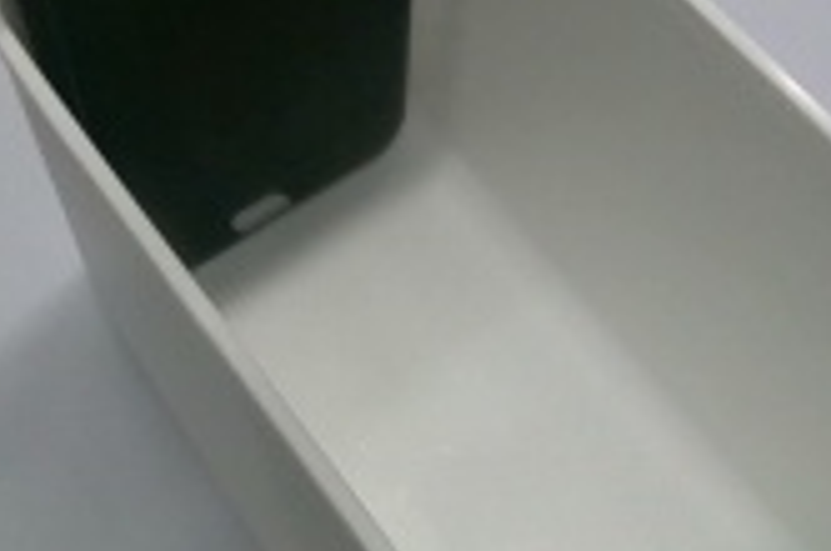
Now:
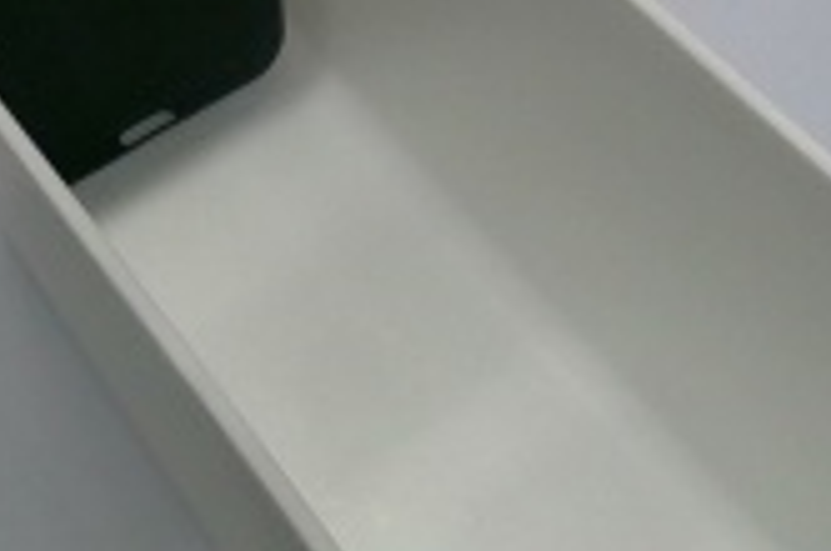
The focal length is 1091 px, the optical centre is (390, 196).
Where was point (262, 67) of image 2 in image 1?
[381, 147]
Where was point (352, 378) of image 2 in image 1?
[482, 493]
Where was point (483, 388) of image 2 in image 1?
[618, 507]
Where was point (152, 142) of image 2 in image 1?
[270, 227]
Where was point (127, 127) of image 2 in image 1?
[242, 208]
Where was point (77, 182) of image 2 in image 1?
[196, 268]
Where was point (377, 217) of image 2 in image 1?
[502, 314]
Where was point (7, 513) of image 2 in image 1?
out of view
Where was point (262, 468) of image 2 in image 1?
out of view
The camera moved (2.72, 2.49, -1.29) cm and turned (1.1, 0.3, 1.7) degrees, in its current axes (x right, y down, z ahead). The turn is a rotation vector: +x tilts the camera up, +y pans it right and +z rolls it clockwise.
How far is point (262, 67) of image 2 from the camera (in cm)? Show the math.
Match in image 1: (381, 147)
Lens distortion: small
Without the rotation = (381, 147) rotated by (-1.1, -0.3, -1.7) degrees = (374, 168)
Shift in x = 374 - 262 = 112 px
Pixels from centre = 374 - 390 = -16 px
Depth = (focal length · move right - pixels from centre · move ahead) / shift = (1091 · 2.72 - (-16) · (-1.29)) / 112 = (2967.52 - 20.64) / 112 = 2946.88 / 112 = 26.3 cm
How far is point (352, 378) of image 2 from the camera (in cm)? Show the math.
Match in image 1: (482, 493)
Lens distortion: small
Without the rotation = (482, 493) rotated by (-1.1, -0.3, -1.7) degrees = (486, 513)
Shift in y = 513 - 378 = 135 px
Pixels from centre = 513 - 196 = 317 px
Depth = (focal length · move down - pixels from centre · move ahead) / shift = (1091 · 2.49 - 317 · (-1.29)) / 135 = (2716.59 - (-408.93)) / 135 = 3125.52 / 135 = 23.2 cm
